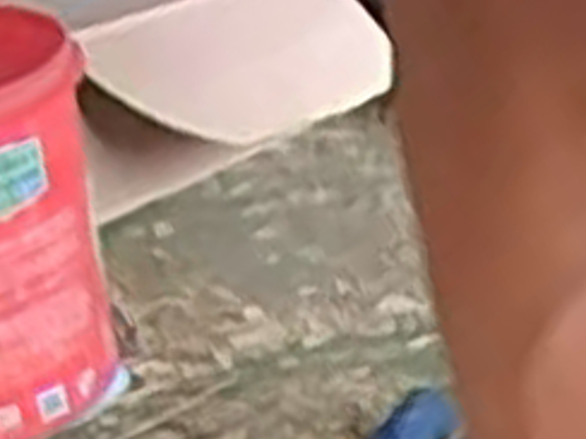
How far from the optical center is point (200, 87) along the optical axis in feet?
3.031

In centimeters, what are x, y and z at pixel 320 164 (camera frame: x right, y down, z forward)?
(1.7, -3.3, 107.0)

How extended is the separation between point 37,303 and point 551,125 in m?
0.512

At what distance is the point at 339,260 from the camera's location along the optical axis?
0.927 m

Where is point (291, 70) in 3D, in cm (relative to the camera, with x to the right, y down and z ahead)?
(0.0, -8.2, 98.2)

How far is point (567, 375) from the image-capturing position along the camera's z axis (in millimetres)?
236

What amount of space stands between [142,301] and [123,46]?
126mm

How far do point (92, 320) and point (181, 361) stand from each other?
0.092 m

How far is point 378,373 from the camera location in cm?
82.3

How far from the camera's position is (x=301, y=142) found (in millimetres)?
1047

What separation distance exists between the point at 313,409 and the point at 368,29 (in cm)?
31.1

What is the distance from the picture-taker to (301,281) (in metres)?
0.919

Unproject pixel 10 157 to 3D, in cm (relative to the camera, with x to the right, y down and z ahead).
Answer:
(-11.0, -2.4, 70.5)

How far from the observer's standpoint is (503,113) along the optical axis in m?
0.257

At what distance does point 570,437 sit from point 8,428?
1.774 ft

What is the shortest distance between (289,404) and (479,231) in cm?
53.7

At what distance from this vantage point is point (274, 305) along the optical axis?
899 mm

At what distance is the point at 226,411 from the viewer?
0.768m
